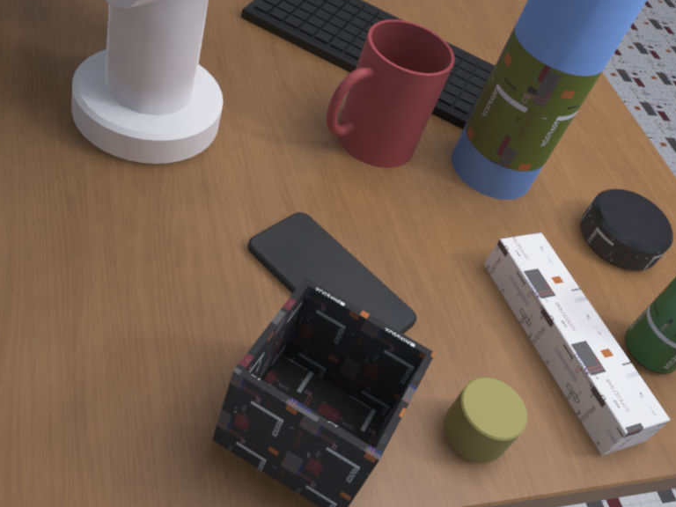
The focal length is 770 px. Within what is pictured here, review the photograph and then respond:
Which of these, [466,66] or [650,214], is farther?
[466,66]

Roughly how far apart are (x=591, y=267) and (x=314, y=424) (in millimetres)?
396

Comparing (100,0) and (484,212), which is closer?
(484,212)

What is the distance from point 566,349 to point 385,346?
7.19 inches

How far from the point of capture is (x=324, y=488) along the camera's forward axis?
49.8 centimetres

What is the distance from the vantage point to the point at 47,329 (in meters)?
0.548

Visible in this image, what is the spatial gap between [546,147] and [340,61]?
25.0cm

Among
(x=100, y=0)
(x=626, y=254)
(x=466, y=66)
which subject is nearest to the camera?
(x=626, y=254)

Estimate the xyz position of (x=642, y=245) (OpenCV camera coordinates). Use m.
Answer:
(0.288, -0.008, 0.730)

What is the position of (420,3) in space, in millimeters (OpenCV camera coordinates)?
(105, -321, 990)

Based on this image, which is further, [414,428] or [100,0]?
[100,0]

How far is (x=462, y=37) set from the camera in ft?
3.157

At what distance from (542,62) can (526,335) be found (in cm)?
23.4

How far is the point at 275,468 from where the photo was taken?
1.676 feet

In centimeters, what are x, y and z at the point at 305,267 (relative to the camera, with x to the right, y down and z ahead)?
(-2.6, 1.1, 63.8)

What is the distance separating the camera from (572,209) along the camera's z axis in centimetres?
79.5

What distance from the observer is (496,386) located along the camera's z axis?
572 millimetres

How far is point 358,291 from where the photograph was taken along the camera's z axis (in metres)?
0.636

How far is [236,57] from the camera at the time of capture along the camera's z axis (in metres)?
0.812

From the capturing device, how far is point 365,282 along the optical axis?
2.115ft

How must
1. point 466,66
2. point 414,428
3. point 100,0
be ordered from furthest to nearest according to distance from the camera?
point 466,66 → point 100,0 → point 414,428

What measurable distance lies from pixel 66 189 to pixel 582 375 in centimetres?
44.2

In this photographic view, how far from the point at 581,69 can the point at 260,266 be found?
0.319 meters
